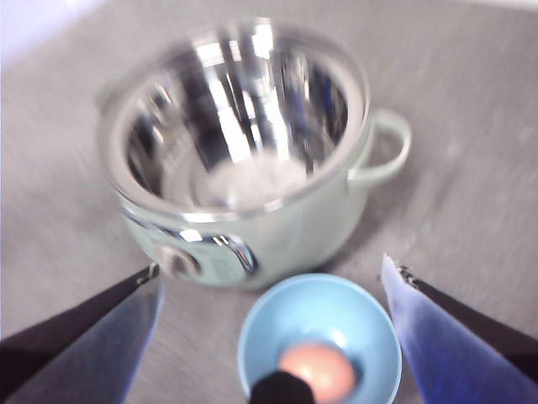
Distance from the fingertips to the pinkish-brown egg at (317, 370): 19.4 centimeters.
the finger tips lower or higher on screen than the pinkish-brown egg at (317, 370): Higher.
